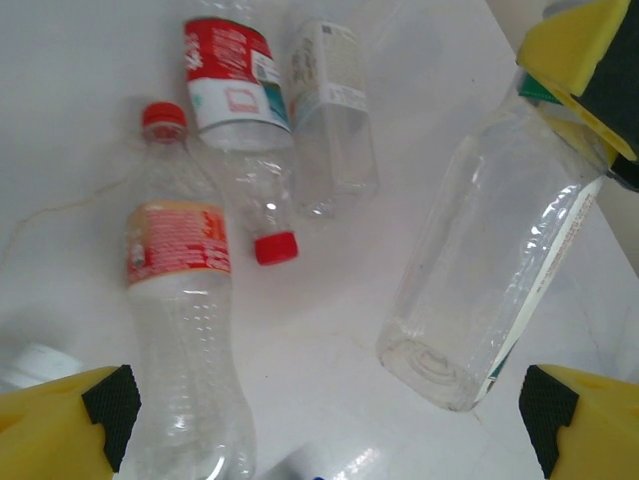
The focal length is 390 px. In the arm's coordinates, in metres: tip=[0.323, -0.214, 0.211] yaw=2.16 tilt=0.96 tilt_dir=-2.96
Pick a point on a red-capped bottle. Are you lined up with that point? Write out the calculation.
Red-capped bottle: pixel (186, 329)
Where the gripper would land if it went straight down: (197, 398)
Offset right in the picture ≈ -0.010 m
Offset up in the picture ≈ 0.035 m
Picture right, in the arm's axes = (cos(yaw), sin(yaw)) = (cos(2.16), sin(2.16)) = (-0.556, 0.831)
Picture up, in the arm's axes = (-sin(yaw), cos(yaw)) = (-0.831, -0.556)
Move = offset right · picture right + offset up · picture up = -0.010 · (-0.556, 0.831) + 0.035 · (-0.831, -0.556) = (-0.024, -0.028) m
Goal = tip + move = (0.323, -0.214) + (-0.024, -0.028) = (0.299, -0.242) m
Length of the move = √((-0.024)² + (-0.028)²) = 0.037 m
Lined up (within 0.02 m)? 0.037 ≥ 0.02, so no
